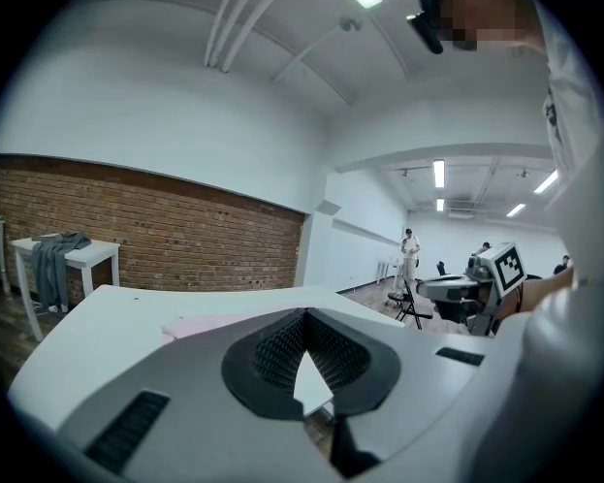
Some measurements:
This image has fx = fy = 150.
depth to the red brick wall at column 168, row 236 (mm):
1114
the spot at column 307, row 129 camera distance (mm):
1818
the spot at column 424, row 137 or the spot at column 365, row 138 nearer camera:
spot at column 424, row 137
